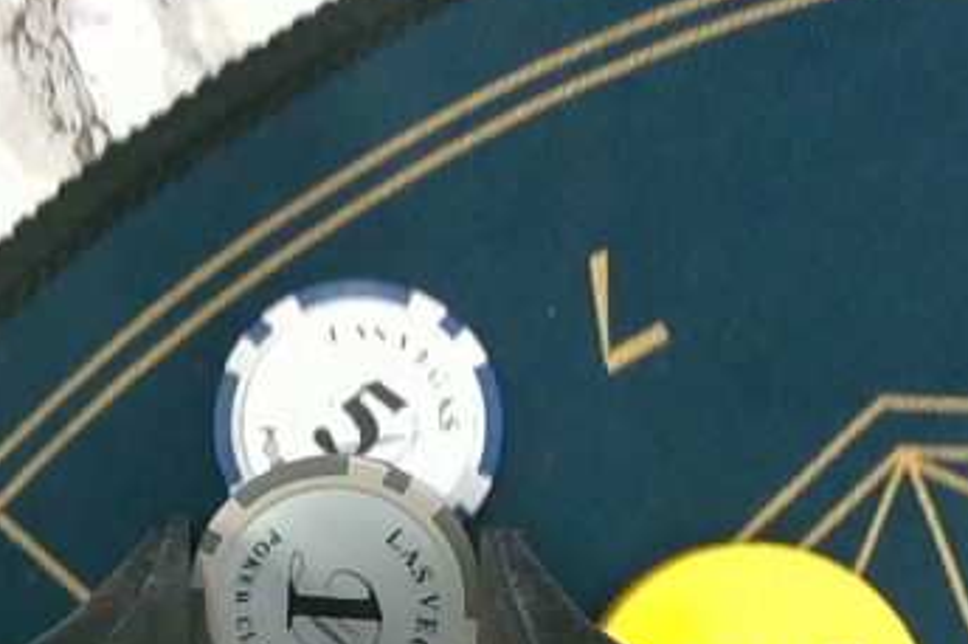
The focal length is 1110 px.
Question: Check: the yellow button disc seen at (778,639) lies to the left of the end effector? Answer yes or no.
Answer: no

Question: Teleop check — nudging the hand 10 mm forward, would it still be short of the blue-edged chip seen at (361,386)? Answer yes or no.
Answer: yes

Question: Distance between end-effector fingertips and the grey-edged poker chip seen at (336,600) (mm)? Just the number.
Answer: 6

